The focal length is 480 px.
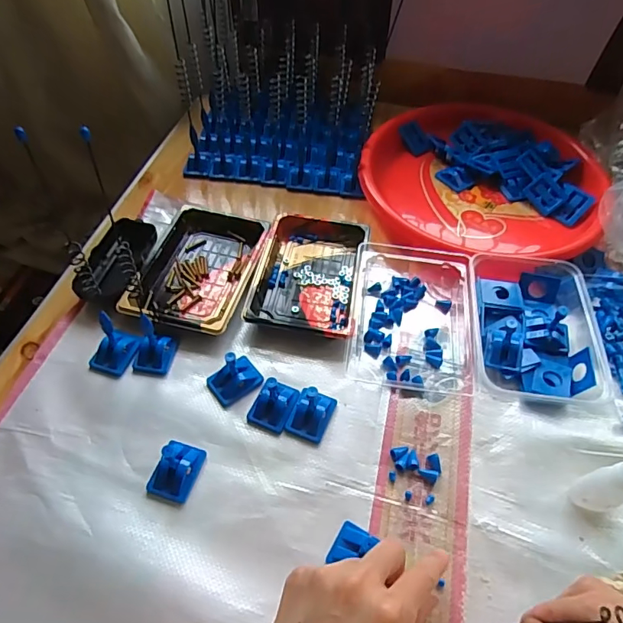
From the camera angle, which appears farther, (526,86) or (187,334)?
(526,86)

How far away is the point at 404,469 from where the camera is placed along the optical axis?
396mm

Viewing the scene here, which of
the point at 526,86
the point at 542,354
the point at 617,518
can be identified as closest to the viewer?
the point at 617,518

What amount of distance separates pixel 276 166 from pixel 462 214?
248 mm

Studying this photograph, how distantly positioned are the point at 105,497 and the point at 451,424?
0.294 metres

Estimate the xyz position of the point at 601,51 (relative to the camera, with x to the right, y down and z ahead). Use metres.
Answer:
(0.391, -0.351, 0.646)

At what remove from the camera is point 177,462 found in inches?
15.03

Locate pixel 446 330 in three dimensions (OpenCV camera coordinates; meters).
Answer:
(0.138, 0.020, 0.488)

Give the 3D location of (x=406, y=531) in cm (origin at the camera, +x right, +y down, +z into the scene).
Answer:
(7.3, 17.0, 37.0)

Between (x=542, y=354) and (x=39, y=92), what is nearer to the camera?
(x=542, y=354)

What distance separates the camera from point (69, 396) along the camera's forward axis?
43.5 cm

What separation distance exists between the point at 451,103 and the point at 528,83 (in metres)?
0.124

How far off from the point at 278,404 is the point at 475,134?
48.8 cm

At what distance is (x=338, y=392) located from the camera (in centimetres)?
44.1

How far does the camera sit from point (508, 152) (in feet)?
2.061

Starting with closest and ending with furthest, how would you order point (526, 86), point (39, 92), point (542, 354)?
point (542, 354) < point (526, 86) < point (39, 92)

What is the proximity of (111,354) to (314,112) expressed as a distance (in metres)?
0.425

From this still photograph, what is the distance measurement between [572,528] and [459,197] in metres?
0.398

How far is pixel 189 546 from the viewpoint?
35.9 cm

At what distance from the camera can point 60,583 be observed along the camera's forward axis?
1.105ft

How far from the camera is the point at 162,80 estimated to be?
72.5 centimetres

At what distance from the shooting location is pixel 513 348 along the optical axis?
0.453 m
